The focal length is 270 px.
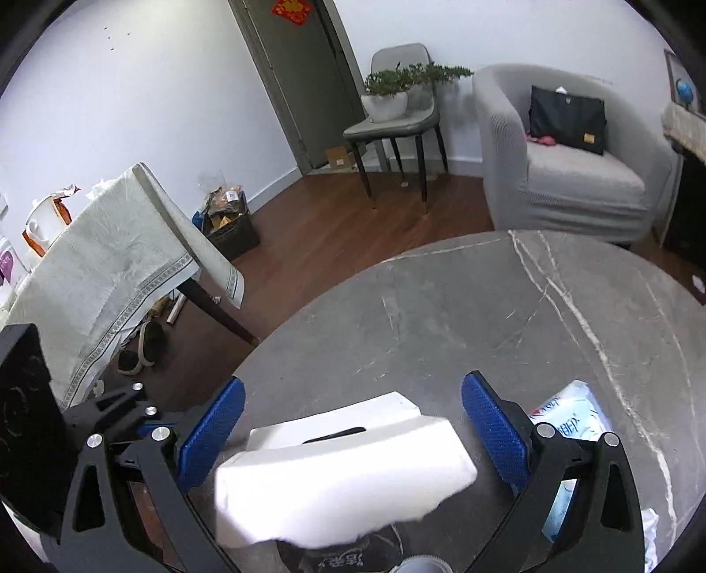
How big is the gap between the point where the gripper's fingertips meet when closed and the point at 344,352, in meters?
0.049

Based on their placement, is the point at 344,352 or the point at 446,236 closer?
the point at 344,352

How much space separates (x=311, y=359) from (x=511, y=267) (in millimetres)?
164

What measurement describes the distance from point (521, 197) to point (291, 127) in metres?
1.952

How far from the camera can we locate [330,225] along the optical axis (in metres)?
1.385

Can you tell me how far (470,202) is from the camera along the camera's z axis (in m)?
1.168

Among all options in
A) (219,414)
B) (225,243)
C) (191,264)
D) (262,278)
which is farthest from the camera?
(225,243)

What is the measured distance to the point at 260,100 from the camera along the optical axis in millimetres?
1620

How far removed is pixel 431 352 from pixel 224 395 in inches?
4.65

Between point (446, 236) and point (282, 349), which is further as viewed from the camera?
point (446, 236)

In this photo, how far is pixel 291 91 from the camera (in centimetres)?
171.8

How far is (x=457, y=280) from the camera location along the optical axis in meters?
0.191

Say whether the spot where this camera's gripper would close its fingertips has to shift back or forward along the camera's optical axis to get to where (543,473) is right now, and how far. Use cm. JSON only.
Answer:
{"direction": "back", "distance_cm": 8.2}

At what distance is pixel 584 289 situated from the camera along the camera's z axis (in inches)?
5.71

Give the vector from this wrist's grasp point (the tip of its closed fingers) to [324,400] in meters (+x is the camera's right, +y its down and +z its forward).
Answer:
(-0.018, 0.027, 0.028)

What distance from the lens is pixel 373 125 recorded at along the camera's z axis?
42.18 inches

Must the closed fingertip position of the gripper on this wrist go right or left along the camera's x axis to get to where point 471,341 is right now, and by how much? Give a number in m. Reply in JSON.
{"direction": "right", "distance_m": 0.073}

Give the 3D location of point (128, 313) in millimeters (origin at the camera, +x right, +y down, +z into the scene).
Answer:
(-492, 36, 444)

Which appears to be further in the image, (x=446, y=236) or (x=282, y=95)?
(x=282, y=95)

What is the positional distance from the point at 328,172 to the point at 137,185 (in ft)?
6.067

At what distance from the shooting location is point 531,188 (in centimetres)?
62.2

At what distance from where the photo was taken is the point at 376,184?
158.5cm

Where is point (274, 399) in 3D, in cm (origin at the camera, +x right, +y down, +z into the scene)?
(-5.2, 6.9, 16.7)

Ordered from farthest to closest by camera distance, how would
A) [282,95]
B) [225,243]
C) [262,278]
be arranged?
[282,95], [225,243], [262,278]

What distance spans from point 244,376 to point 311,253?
3.596 ft

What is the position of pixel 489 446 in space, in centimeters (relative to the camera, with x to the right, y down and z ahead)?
(5.1, 5.6, 8.0)

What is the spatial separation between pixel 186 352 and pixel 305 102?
209.3cm
